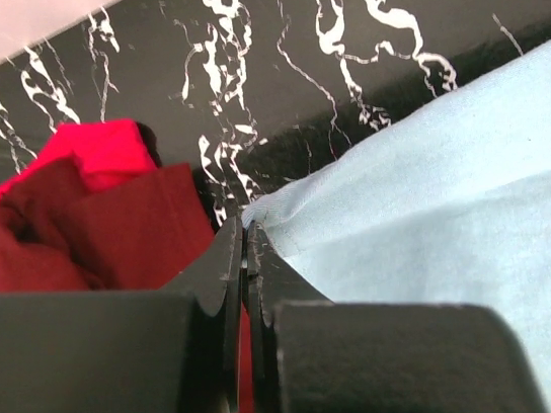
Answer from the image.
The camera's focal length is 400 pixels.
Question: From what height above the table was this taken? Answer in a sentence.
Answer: The camera is 28 centimeters above the table.

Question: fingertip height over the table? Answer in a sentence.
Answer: The fingertips are 14 centimeters off the table.

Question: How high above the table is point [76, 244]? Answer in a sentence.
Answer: Relative to the table, the height of point [76, 244] is 6 centimeters.

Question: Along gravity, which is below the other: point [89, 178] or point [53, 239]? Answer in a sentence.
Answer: Of point [89, 178] and point [53, 239], point [89, 178] is lower.

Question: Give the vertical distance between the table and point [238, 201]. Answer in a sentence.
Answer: Relative to the table, the height of point [238, 201] is 0 centimeters.

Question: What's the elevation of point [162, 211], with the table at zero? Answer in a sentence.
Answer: Measured up from the table, point [162, 211] is at 3 centimeters.

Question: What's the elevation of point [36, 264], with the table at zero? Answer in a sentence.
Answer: Measured up from the table, point [36, 264] is at 8 centimeters.

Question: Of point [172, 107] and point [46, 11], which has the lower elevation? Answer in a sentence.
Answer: Of point [172, 107] and point [46, 11], point [172, 107] is lower.

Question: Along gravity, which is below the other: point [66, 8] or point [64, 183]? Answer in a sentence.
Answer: Of point [66, 8] and point [64, 183], point [66, 8] is lower.

